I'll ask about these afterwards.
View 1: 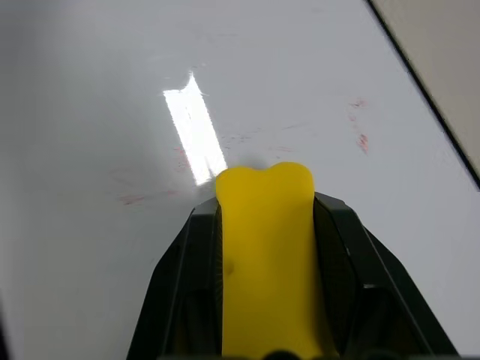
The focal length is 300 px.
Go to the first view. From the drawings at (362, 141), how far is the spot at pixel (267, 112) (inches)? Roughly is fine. Somewhere around 2 inches.
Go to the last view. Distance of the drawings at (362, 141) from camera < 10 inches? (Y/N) Y
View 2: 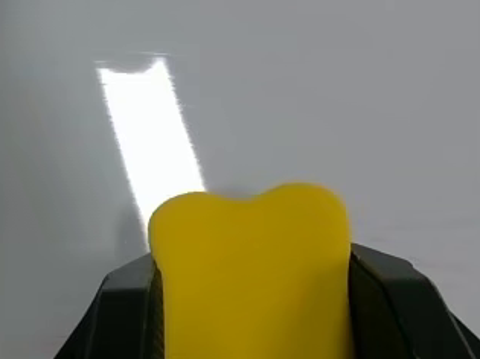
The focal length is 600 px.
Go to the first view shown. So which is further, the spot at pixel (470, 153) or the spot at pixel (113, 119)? That's the spot at pixel (470, 153).
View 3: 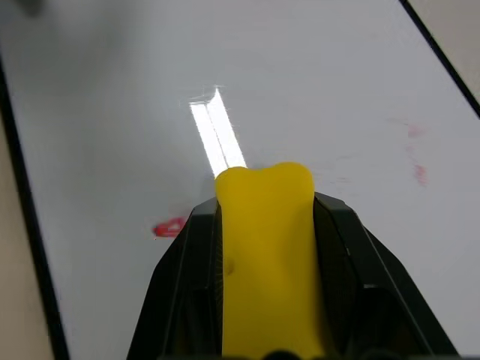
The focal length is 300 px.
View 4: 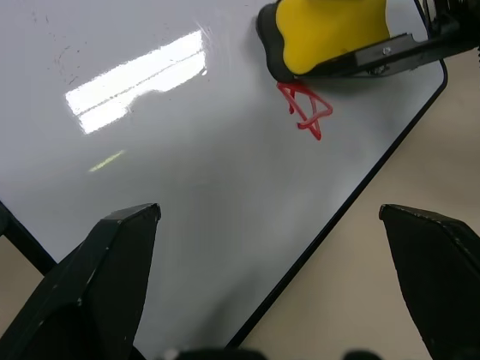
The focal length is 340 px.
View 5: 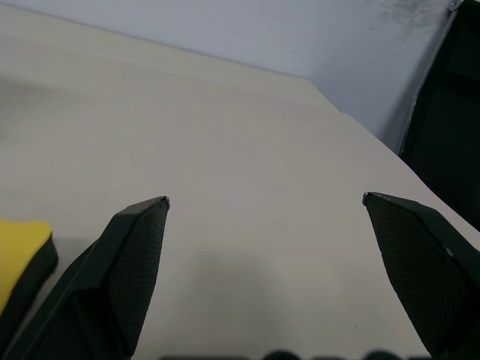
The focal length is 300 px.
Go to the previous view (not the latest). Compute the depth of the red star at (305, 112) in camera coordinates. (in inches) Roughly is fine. It's 7 inches away.
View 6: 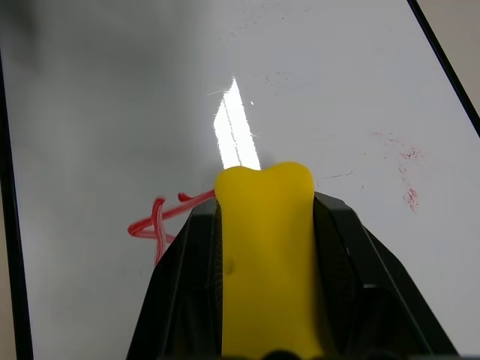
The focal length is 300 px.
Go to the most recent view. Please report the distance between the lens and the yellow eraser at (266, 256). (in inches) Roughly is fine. I'd say 3 inches.
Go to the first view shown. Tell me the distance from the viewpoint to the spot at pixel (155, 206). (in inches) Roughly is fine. Somewhere near 4 inches.
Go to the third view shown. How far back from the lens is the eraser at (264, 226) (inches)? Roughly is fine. It's roughly 3 inches from the lens.
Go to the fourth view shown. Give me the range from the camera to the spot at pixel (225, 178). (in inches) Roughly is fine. Depth: 6 inches.
